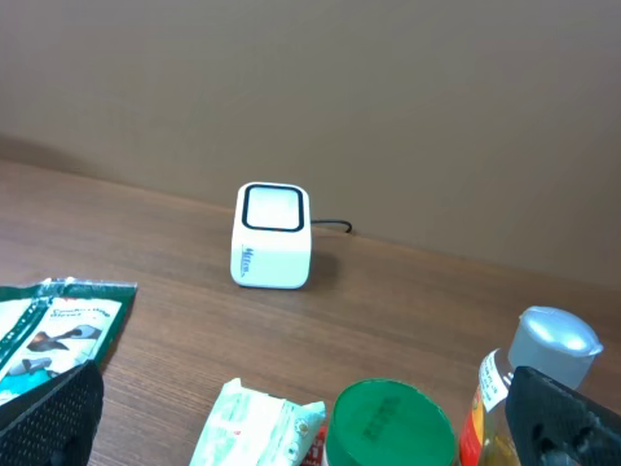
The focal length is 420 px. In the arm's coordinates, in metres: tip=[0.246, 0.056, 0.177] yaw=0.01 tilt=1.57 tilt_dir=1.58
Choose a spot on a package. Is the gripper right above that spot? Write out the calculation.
Package: pixel (45, 325)
Where the gripper would land: below the picture
Gap right in the picture ≈ -0.207 m
Gap up in the picture ≈ 0.219 m
Picture right, in the arm's axes = (cos(yaw), sin(yaw)) = (cos(0.01), sin(0.01)) = (1.000, 0.010)
Picture up, in the arm's axes = (-sin(yaw), cos(yaw)) = (-0.010, 1.000)
Move = gap right × picture right + gap up × picture up = -0.207 × (1.000, 0.010) + 0.219 × (-0.010, 1.000) = (-0.209, 0.217) m
New position = tip + move = (0.246, 0.056) + (-0.209, 0.217) = (0.037, 0.273) m
Distance to move = √((-0.209)² + 0.217²) = 0.301 m
Lined up (within 0.02 m)? 0.301 ≥ 0.02, so no
